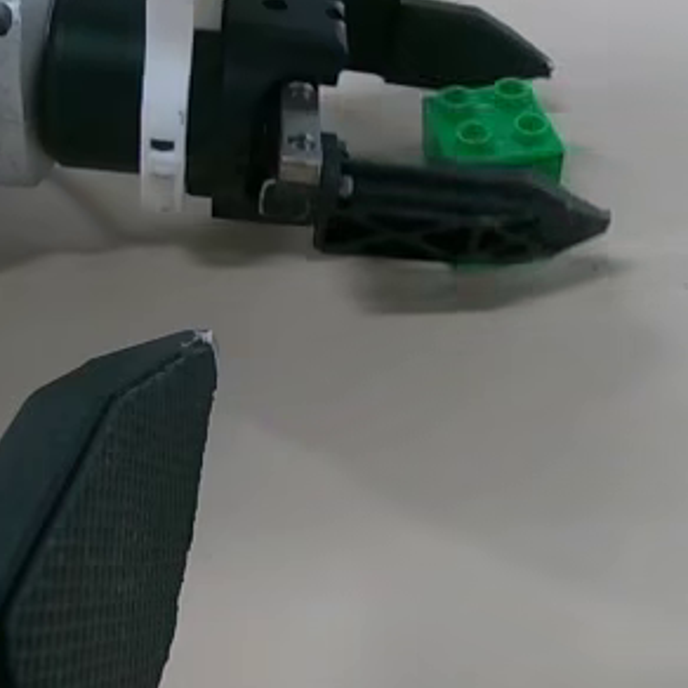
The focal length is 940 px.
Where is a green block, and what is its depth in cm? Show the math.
Pixel: (495, 123)
Edges: (425, 113), (553, 132)
Apparent size = √((553 - 425)² + (132 - 113)²) = 129 px
Physical size ≈ 3.6 cm
Distance = focal length × physical size / apparent size = 940 × 3.6 / 129 = 26.2 cm
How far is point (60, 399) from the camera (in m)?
0.08
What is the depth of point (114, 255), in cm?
25.4
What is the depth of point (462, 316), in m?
0.24
